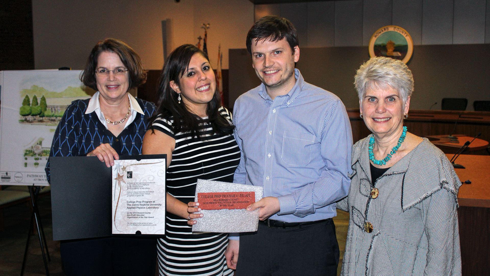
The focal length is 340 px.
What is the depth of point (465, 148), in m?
2.90
